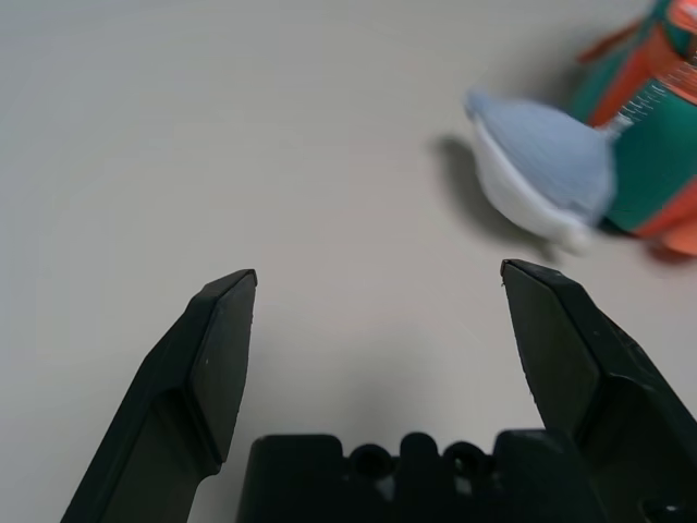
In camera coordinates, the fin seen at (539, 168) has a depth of 9.7 inches.
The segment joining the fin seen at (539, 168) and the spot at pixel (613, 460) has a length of 7.9 inches.
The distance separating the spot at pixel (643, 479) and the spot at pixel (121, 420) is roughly 3.5 inches.
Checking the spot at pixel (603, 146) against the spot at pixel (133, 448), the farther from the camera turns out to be the spot at pixel (603, 146).
